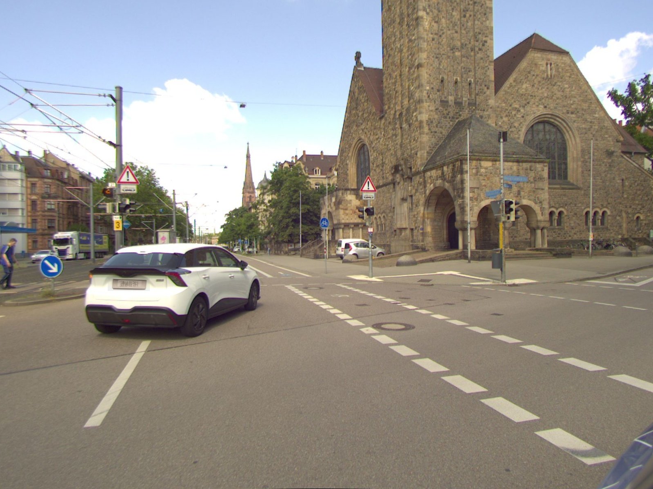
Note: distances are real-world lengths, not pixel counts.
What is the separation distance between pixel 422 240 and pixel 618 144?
23.8 meters

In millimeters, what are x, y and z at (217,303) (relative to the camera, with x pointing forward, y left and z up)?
(7355, 1986, -1038)

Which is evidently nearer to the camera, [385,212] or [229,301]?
[229,301]

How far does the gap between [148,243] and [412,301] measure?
6.44 metres

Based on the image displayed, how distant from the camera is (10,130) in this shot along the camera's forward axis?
15470 mm

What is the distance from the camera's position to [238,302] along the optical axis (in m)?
8.12

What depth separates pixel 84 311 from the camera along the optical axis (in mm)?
6094

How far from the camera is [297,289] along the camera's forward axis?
44.6 feet

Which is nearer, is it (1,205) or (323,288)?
(323,288)

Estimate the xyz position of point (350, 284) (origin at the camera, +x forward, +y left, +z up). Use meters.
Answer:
(15.23, -0.90, -1.46)

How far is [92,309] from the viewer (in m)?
6.07

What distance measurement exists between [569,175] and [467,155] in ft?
61.8

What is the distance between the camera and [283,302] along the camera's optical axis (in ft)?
34.2

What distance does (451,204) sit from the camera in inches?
1291

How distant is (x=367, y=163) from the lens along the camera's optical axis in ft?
147

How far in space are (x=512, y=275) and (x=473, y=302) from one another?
344 inches

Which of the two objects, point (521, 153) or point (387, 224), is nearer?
point (521, 153)

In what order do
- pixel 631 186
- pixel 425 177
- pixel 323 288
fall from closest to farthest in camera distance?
pixel 323 288
pixel 425 177
pixel 631 186

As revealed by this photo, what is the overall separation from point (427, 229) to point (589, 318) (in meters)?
24.7

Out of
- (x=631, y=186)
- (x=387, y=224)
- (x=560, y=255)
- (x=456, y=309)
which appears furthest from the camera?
(x=631, y=186)

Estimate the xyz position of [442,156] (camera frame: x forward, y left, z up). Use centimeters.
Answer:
(2983, -850, 624)

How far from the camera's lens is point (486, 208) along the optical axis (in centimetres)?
3369

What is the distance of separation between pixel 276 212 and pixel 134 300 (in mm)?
49350
